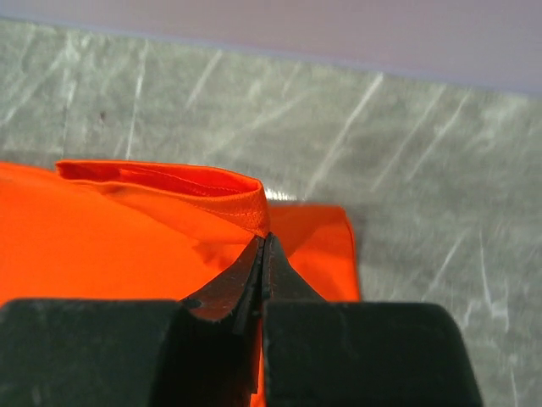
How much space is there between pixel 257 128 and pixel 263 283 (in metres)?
0.217

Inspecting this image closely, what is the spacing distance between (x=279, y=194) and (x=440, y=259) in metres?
0.130

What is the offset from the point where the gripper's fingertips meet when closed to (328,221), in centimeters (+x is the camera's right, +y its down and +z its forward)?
(4.4, -0.3, 10.9)

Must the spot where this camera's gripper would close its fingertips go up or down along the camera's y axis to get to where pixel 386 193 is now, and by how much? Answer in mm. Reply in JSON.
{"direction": "up", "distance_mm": 24}

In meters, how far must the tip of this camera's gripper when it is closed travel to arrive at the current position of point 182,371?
0.112

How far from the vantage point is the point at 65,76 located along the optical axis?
15.10 inches

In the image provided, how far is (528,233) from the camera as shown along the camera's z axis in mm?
215

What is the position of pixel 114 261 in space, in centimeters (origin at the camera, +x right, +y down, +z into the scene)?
(-14.5, 5.3, 29.4)

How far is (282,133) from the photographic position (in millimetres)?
281

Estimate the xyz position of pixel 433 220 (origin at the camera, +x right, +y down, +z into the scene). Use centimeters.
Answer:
(11.0, 1.3, 23.5)

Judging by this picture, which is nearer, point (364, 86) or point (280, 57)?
point (364, 86)

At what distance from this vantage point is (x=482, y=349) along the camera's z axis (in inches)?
8.62

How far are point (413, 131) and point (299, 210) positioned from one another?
4.11 inches

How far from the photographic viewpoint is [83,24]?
14.88 inches

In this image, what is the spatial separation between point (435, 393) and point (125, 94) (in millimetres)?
386

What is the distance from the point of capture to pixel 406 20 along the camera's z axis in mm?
250

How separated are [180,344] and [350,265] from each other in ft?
0.745

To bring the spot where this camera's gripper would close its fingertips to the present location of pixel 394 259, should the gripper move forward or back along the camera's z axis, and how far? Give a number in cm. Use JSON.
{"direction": "forward", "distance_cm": 9.3}

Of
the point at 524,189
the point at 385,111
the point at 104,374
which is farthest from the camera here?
the point at 385,111

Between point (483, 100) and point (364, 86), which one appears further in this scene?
point (364, 86)

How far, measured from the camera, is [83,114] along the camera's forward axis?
0.368m

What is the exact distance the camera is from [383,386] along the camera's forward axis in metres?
0.029

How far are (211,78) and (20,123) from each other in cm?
27.2

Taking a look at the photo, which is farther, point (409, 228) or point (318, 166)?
point (318, 166)

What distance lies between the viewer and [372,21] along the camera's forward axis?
0.259 metres

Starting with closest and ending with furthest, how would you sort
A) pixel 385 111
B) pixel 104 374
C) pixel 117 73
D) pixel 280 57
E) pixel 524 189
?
pixel 104 374, pixel 524 189, pixel 385 111, pixel 280 57, pixel 117 73

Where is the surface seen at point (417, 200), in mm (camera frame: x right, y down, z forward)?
(101, -1, 240)
